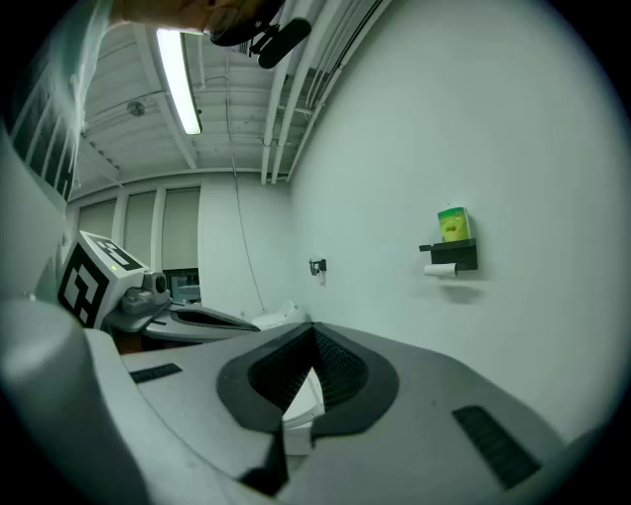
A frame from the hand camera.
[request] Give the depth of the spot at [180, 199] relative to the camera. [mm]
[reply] 2066 mm.
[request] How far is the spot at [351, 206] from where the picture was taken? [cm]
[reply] 94.6 cm.
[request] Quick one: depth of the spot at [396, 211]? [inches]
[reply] 24.5 in.
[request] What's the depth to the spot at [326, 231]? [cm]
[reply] 131.0 cm.
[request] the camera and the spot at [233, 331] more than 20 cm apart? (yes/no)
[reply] No.
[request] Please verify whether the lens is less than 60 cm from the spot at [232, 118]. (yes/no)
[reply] No.
